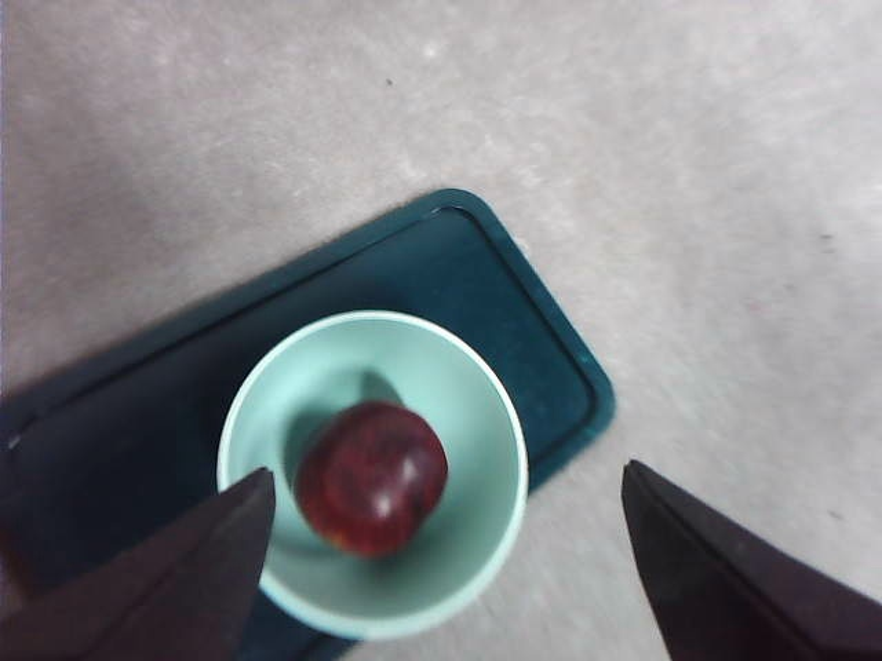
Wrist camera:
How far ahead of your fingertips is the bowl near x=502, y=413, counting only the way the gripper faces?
Looks like 14 cm.
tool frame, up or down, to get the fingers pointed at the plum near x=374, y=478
It's down in the gripper's frame.
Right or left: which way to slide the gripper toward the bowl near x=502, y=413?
Easy: right.
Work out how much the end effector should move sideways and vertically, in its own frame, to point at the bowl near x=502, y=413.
You'd move 2 cm right and 6 cm down.
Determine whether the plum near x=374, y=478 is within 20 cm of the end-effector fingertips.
Yes
